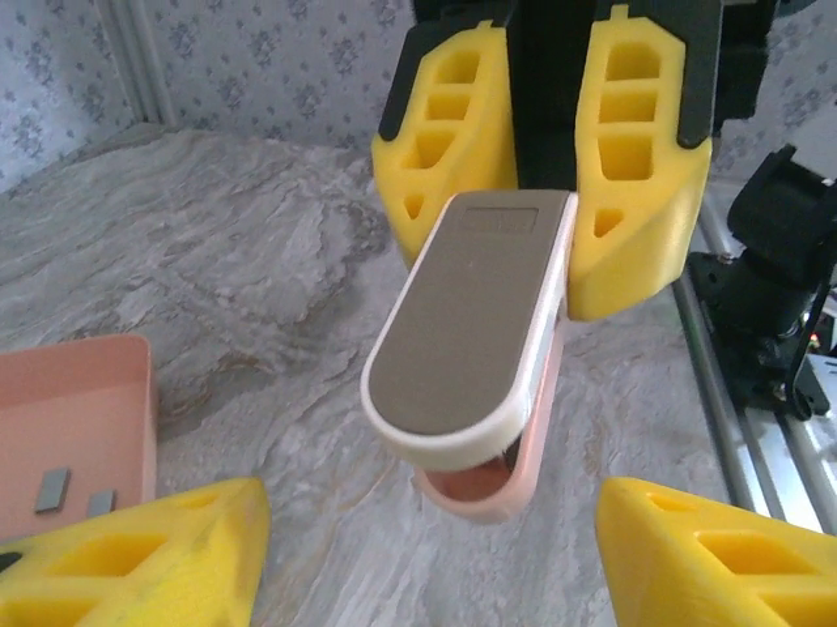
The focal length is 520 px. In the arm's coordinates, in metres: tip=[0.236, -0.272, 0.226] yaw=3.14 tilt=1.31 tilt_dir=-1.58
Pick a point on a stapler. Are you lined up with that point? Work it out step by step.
Stapler: pixel (468, 335)
Going straight down, the gripper lands at: (432, 507)
Gap right in the image ≈ 0.005 m
Gap up in the image ≈ 0.012 m
Image right, in the arm's axes = (cos(yaw), sin(yaw)) = (cos(3.14), sin(3.14)) = (-1.000, 0.002)
Image up, in the arm's axes = (-sin(yaw), cos(yaw)) = (-0.002, -1.000)
Move = gap right × image right + gap up × image up = 0.005 × (-1.000, 0.002) + 0.012 × (-0.002, -1.000) = (-0.005, -0.012) m
New position = tip + move = (0.236, -0.272) + (-0.005, -0.012) = (0.231, -0.284) m
Length of the move = √((-0.005)² + (-0.012)²) = 0.013 m
Lined up (within 0.02 m)? 0.013 < 0.02, so yes
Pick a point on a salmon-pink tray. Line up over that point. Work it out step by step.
Salmon-pink tray: pixel (79, 392)
Going straight down, the gripper lands at: (432, 507)
Gap right in the image ≈ -0.247 m
Gap up in the image ≈ 0.190 m
Image right, in the arm's axes = (cos(yaw), sin(yaw)) = (cos(3.14), sin(3.14)) = (-1.000, 0.002)
Image up, in the arm's axes = (-sin(yaw), cos(yaw)) = (-0.002, -1.000)
Move = gap right × image right + gap up × image up = -0.247 × (-1.000, 0.002) + 0.190 × (-0.002, -1.000) = (0.247, -0.190) m
New position = tip + move = (0.236, -0.272) + (0.247, -0.190) = (0.483, -0.462) m
Length of the move = √(0.247² + (-0.190)²) = 0.312 m
Already lined up (within 0.02 m)? 0.312 ≥ 0.02, so no
